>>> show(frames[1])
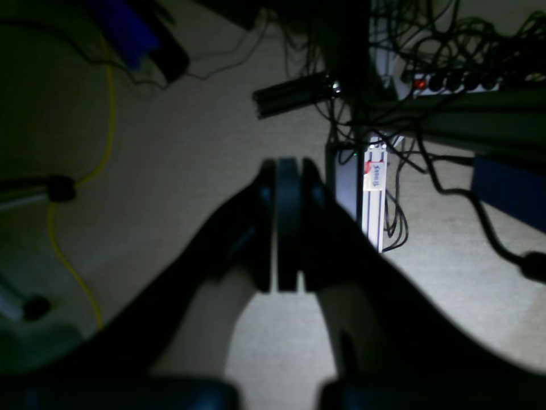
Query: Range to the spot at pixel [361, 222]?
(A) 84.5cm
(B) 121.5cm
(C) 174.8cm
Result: A
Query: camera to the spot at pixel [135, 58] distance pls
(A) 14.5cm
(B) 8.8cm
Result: A
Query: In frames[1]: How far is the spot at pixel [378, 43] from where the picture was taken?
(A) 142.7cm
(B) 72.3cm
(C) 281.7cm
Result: B
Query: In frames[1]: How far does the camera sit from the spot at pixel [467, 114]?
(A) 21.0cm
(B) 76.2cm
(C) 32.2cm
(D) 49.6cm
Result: C
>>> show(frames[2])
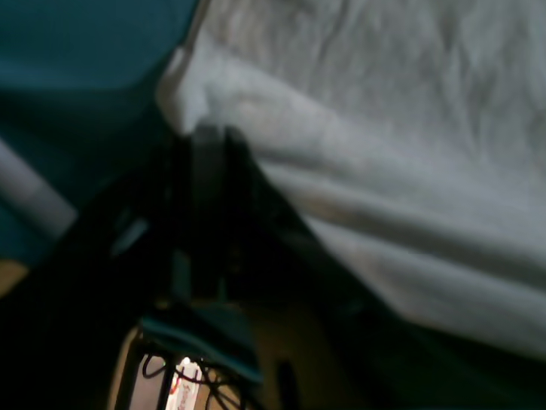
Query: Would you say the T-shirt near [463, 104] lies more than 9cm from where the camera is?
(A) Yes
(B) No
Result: A
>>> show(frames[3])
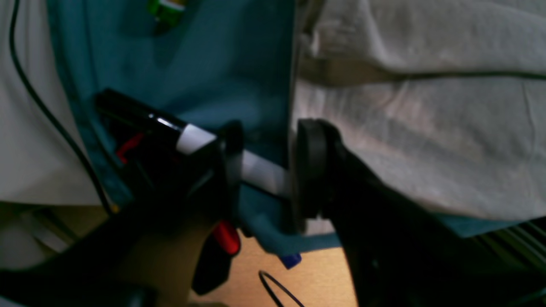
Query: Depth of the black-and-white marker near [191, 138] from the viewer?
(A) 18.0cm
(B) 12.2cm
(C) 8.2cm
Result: B
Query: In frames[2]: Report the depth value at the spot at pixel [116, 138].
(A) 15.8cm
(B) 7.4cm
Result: A
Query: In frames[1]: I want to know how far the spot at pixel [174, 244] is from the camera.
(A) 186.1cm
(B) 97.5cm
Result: B
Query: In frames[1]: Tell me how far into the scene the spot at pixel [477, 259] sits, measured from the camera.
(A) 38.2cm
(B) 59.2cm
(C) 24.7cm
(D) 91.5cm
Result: D
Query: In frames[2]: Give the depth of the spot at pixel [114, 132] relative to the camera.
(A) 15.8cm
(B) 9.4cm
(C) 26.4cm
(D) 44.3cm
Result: A
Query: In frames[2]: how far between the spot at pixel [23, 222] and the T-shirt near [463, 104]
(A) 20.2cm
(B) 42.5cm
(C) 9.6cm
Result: A
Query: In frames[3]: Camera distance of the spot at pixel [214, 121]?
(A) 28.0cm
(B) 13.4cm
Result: B
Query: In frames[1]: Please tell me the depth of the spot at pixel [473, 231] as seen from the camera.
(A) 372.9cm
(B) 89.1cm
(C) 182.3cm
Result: B
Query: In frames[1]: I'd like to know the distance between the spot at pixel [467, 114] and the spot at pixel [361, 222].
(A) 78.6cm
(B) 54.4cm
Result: B
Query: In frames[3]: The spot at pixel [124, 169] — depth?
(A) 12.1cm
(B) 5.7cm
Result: A
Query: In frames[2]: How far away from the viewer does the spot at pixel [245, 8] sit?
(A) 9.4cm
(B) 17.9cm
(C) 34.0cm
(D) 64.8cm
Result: B
